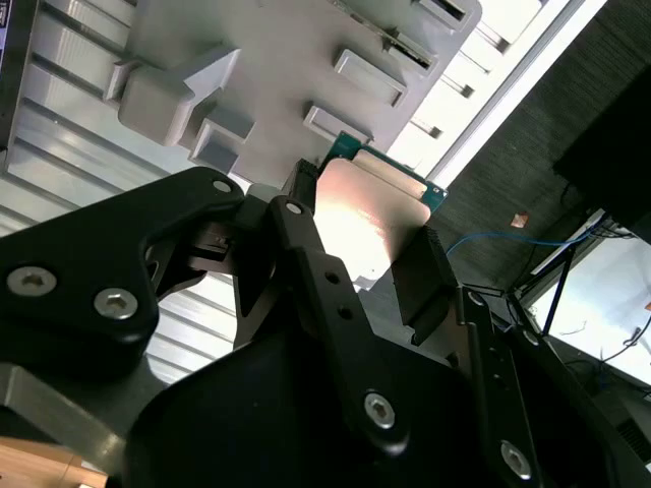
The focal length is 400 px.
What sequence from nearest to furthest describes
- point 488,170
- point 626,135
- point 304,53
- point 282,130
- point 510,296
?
1. point 304,53
2. point 282,130
3. point 626,135
4. point 488,170
5. point 510,296

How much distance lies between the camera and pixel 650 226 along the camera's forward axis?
88.9 centimetres

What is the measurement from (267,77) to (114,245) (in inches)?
10.62

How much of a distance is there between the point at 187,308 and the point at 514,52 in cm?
39.7

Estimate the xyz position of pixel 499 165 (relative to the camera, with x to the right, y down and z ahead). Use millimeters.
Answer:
(536, -235, 1225)

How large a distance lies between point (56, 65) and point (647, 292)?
164.0cm

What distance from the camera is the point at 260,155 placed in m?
0.346

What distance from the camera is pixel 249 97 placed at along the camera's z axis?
0.320m

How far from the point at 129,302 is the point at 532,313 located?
150.1 cm

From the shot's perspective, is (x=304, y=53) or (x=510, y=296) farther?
(x=510, y=296)

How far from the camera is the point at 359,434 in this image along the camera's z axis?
6.0 centimetres

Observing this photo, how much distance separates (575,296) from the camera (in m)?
1.312

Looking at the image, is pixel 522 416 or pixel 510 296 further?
pixel 510 296

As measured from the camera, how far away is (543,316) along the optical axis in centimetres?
135.7

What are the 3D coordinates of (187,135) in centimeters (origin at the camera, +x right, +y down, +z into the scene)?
(-11.6, -9.0, 34.0)

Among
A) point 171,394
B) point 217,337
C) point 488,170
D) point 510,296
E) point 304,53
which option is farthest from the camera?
point 510,296

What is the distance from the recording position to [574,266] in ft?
4.096

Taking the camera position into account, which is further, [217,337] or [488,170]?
[488,170]

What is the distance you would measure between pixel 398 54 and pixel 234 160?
153 mm

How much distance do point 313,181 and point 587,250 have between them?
1.342m

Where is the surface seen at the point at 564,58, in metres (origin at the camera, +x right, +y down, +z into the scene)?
(0.635, -0.487, 1.056)

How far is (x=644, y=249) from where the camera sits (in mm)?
1212

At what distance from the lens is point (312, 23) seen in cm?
29.1
